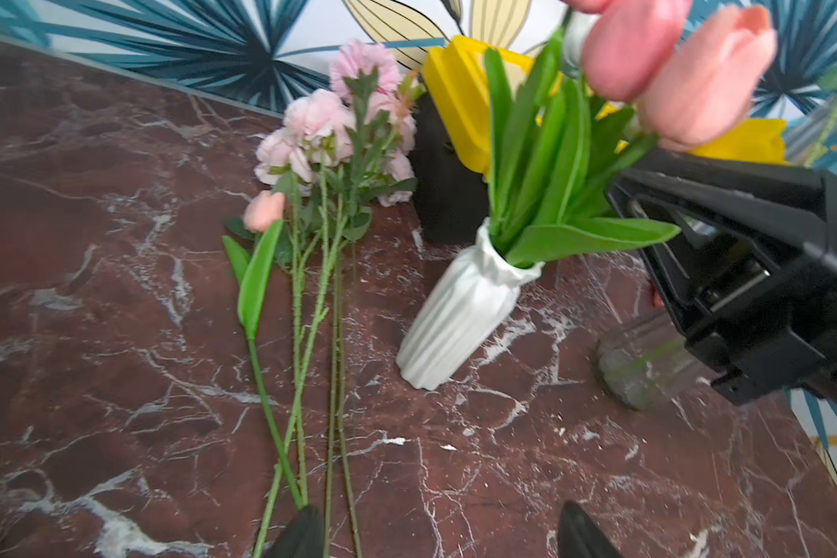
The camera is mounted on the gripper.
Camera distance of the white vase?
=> 11.7 inches
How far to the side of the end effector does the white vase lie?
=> 1.0 inches right
